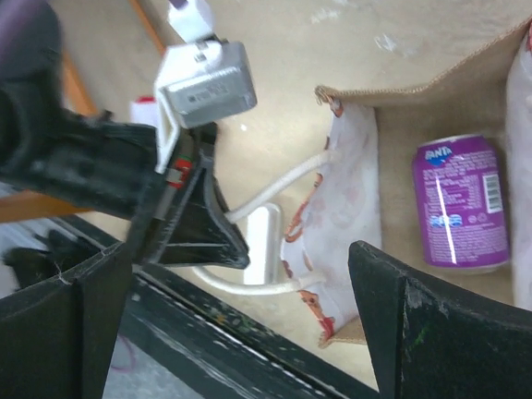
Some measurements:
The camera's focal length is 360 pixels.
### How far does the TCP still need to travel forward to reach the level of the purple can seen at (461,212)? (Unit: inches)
3.9

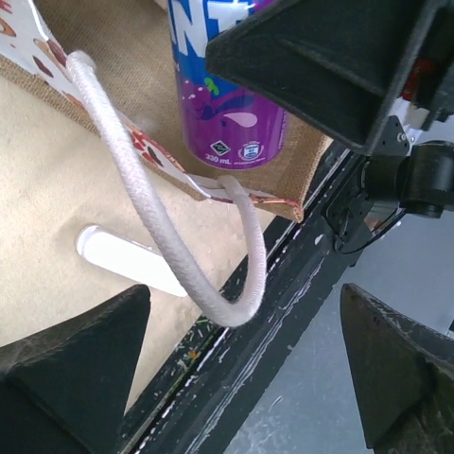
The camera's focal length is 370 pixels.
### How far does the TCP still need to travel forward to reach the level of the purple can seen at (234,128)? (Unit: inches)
3.4

